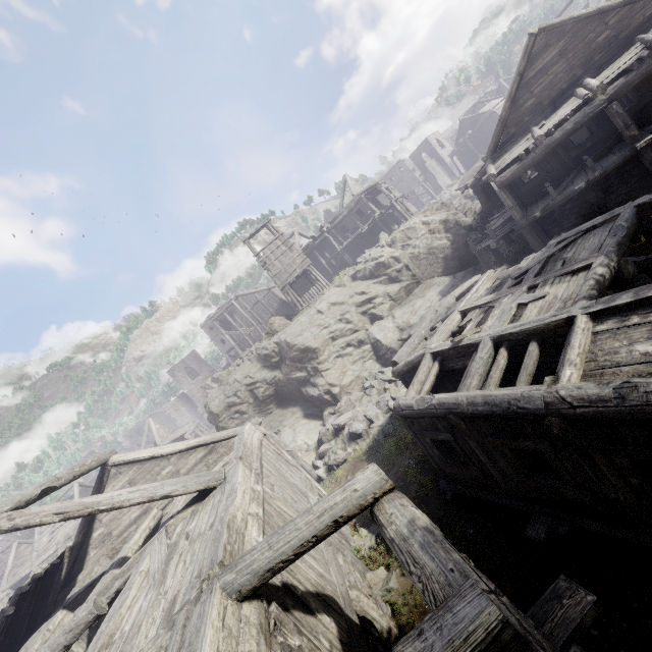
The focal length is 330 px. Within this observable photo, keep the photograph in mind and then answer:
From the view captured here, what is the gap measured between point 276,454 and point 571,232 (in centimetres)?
1236

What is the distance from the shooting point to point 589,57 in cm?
1392

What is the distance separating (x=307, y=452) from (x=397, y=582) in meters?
9.49

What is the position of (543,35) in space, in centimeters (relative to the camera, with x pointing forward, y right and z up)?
(1422, 949, 1269)

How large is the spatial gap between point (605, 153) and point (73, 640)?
24605mm

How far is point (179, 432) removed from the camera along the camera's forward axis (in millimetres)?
34250

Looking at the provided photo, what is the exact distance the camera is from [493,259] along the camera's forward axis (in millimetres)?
22625

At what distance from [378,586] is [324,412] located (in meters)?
10.8

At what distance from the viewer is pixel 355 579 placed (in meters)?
7.87

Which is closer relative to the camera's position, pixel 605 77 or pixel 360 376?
pixel 605 77

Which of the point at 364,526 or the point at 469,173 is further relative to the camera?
the point at 469,173

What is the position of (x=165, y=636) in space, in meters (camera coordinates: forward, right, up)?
(3.76, -1.85, -3.58)

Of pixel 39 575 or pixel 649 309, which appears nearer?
pixel 649 309

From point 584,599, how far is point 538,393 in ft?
8.86

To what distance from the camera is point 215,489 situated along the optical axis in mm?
8266

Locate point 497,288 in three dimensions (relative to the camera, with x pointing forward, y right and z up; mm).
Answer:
(10734, 5652, 1224)

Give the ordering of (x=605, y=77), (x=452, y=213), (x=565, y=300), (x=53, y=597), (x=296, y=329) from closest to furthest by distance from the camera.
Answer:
(x=565, y=300) < (x=53, y=597) < (x=605, y=77) < (x=296, y=329) < (x=452, y=213)

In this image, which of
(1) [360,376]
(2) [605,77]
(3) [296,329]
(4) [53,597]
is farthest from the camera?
(3) [296,329]

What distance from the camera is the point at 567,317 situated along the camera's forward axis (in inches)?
253

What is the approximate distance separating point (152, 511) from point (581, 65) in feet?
82.6

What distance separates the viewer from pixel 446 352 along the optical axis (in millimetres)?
9555

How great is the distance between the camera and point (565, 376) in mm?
5613

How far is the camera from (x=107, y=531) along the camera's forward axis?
11.8 m
